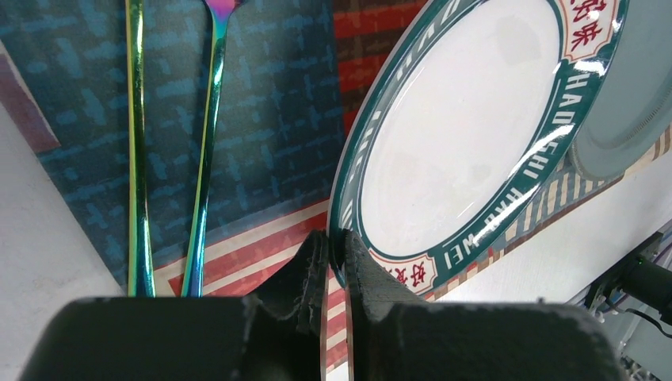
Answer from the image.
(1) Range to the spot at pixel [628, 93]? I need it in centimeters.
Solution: About 27.6 cm from the camera.
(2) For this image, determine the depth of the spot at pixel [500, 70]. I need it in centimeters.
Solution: The depth is 17.6 cm.
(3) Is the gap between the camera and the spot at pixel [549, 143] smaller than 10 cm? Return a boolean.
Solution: False
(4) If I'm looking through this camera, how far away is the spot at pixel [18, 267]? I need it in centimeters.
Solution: Looks like 11.7 cm.
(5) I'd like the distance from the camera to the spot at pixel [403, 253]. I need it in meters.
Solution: 0.203 m from the camera.
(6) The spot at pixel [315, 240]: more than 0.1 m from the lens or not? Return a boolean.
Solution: True
